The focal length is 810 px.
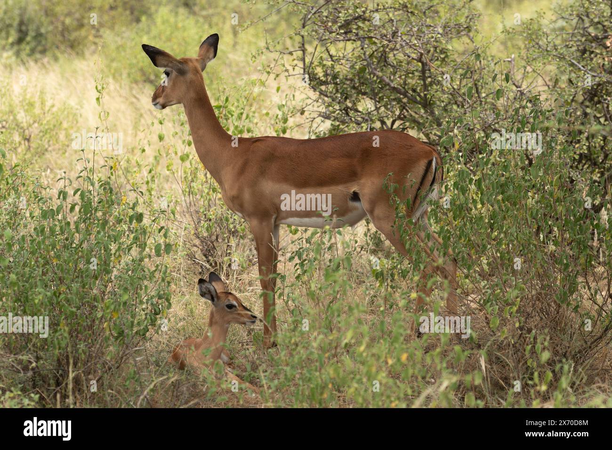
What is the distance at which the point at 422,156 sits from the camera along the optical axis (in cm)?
557

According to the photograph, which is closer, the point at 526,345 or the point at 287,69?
the point at 526,345

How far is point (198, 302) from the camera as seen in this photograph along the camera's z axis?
634 centimetres

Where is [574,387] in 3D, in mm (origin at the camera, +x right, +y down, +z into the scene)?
(1579, 958, 4797)

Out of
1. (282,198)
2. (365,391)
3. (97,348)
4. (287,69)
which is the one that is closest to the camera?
(365,391)

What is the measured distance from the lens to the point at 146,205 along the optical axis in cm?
712

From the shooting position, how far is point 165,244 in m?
4.70

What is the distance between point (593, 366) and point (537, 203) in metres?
1.11

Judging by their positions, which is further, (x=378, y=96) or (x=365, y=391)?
(x=378, y=96)

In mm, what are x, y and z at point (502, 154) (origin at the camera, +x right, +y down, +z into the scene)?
(1238, -447, 5141)

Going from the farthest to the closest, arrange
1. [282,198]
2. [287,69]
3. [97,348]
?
1. [287,69]
2. [282,198]
3. [97,348]

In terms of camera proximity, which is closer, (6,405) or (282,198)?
(6,405)

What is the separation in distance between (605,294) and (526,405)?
7.47ft

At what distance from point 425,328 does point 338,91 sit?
10.9 ft

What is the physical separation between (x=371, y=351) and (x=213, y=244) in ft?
11.8

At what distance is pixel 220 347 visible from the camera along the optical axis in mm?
5086

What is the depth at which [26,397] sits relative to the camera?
4.53 m

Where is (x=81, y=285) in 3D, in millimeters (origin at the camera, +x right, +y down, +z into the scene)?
(-1290, 351, 4684)

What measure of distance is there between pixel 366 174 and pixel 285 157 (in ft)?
1.99

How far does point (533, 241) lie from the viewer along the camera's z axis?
4746 mm

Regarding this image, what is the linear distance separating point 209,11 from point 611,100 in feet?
38.2

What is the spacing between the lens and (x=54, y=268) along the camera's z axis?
462 cm

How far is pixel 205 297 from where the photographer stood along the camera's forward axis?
16.6ft
